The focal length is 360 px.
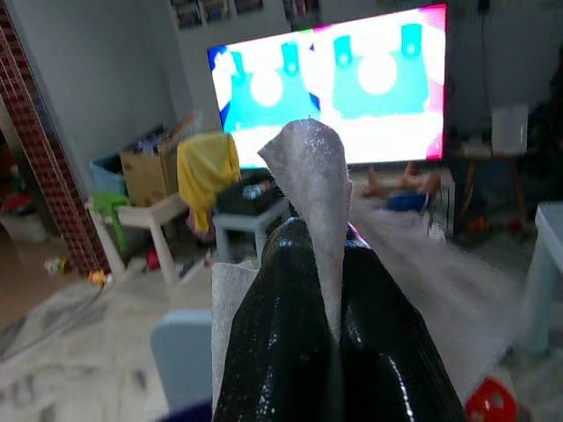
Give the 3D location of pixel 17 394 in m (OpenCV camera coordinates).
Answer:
(-0.842, 0.620, 1.177)

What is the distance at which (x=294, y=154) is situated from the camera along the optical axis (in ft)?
0.272

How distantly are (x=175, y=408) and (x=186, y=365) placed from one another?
76 millimetres

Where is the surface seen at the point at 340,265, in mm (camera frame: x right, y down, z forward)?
(11, 11, 63)

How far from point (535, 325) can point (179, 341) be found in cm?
99.1

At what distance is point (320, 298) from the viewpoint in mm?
60

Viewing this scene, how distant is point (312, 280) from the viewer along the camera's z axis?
6.2 cm

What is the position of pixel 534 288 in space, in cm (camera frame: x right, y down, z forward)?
(68.5, 22.7, 94.8)

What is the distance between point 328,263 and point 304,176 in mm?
22

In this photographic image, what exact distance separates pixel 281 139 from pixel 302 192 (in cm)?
2.0

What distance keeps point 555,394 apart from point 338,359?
1.183m

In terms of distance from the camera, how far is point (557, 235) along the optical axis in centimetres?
82.7

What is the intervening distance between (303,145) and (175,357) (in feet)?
1.485

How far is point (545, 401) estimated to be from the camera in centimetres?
89.3

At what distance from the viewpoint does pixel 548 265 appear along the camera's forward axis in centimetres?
91.1

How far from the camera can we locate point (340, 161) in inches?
3.04

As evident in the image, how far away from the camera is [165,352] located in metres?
0.461

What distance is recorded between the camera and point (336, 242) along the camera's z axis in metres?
0.066
